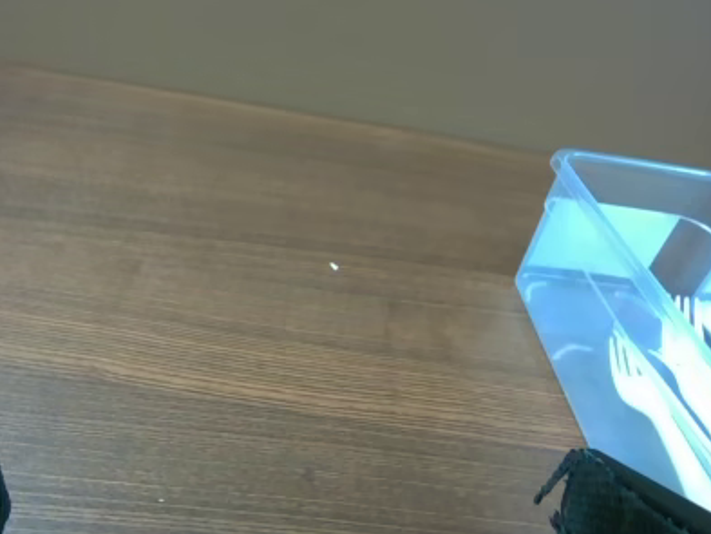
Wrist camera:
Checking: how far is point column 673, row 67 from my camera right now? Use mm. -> approximately 596 millimeters
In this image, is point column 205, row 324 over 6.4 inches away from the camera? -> yes
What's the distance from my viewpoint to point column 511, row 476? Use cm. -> approximately 30.5 centimeters
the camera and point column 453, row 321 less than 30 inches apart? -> yes
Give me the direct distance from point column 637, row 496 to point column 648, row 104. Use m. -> approximately 0.625 meters
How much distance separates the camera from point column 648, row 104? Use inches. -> approximately 24.4 inches
